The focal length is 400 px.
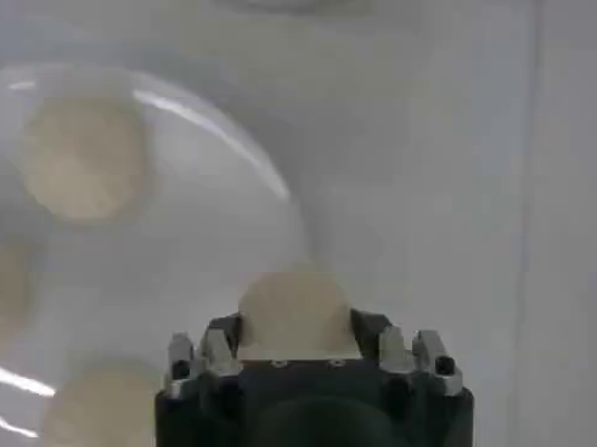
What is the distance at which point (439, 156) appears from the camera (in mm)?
394

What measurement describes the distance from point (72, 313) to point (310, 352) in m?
0.180

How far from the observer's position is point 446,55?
0.404m

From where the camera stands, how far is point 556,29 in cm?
43.3

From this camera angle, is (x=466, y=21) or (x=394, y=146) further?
(x=466, y=21)

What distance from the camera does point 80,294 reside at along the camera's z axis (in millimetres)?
268

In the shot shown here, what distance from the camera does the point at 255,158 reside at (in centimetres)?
29.6

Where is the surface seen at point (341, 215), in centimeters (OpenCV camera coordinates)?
(3.7, -0.7, 35.0)

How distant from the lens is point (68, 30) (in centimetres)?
27.7

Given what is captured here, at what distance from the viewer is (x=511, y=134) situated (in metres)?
0.432

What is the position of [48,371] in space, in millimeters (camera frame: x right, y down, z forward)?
(-170, 100, 258)

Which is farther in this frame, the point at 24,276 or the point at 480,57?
the point at 480,57

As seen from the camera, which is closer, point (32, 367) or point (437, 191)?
point (32, 367)

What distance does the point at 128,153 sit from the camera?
0.906ft

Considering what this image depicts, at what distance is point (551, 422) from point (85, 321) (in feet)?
1.495

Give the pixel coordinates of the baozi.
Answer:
(296, 311)

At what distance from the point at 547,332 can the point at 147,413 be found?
1.305 ft

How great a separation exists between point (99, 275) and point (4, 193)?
0.080 m
